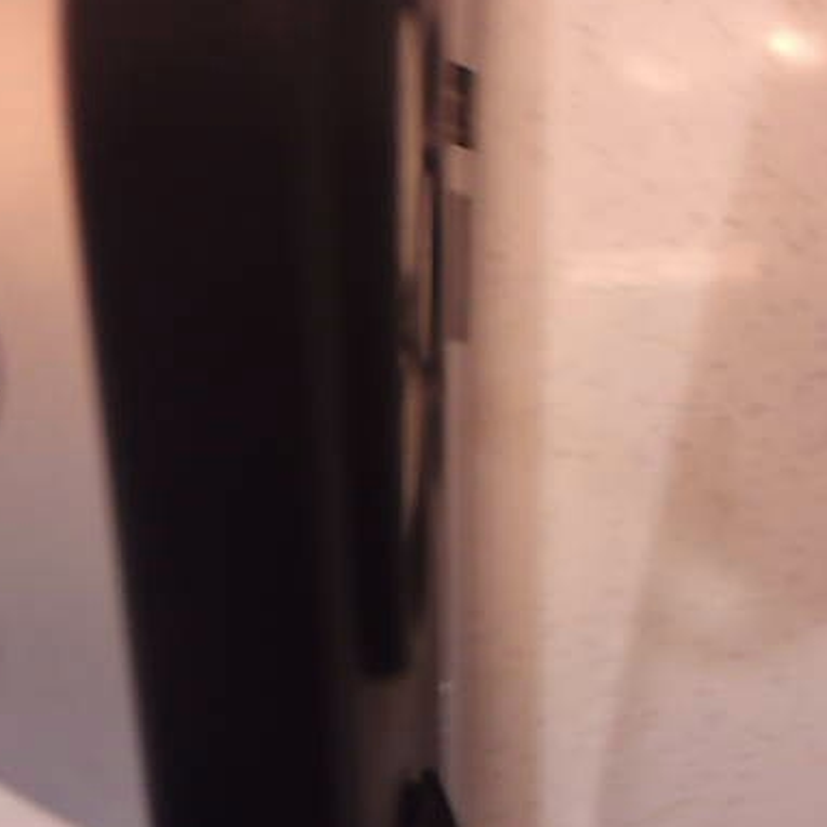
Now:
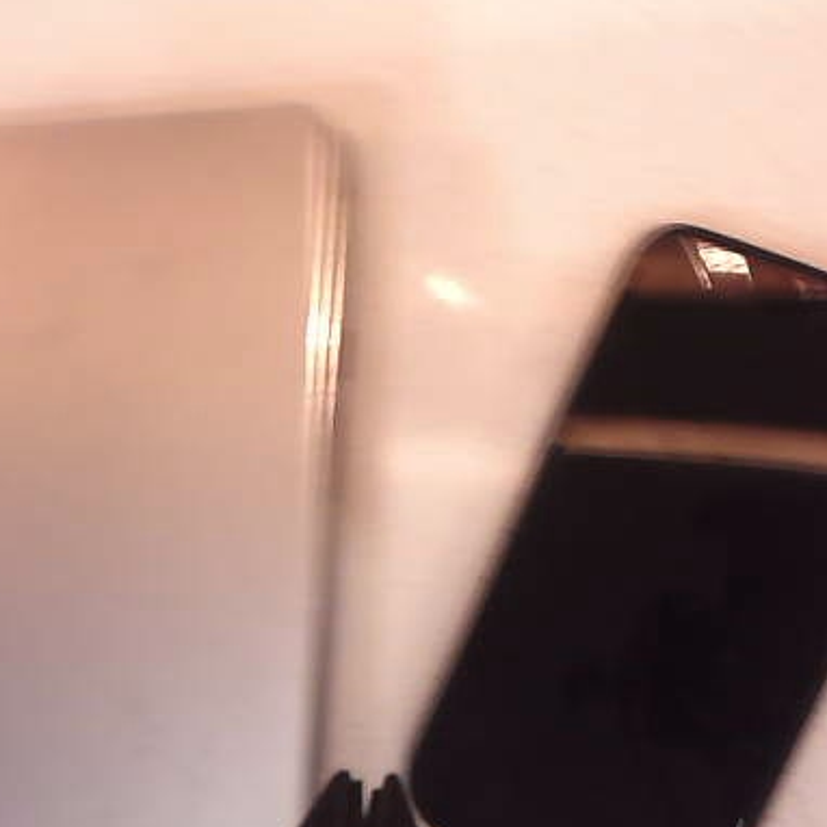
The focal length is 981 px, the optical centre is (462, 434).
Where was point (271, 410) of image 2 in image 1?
hidden
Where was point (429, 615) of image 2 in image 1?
[618, 507]
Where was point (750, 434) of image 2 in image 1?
out of view
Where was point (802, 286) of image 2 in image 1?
out of view
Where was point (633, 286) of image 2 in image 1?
out of view
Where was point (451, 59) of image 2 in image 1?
out of view
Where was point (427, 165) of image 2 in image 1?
out of view
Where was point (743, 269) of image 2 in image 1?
out of view
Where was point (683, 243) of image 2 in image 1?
out of view
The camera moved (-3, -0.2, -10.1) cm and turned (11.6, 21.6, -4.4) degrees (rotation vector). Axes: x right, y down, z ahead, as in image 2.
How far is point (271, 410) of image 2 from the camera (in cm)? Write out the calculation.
Same point in image 1: hidden, so can't triangulate
Depth by eye ≈ 25.9 cm
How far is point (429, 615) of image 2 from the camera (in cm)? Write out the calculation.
Same point in image 1: (618, 507)
Lens distortion: small
Corrected for the turn = (618, 507) rotated by (-11.6, -21.6, 4.4) degrees = (227, 715)
Shift in x = 227 - 429 = -202 px
Pixels from centre = 227 - 462 = -235 px
Depth = (focal length × move right - pixels from centre × move ahead) / shift = (981 × (-3) - (-235) × (-10.1)) / (-202) = (-2943 - 2373.5) / (-202) = -5316.5 / (-202) = 26.3 cm
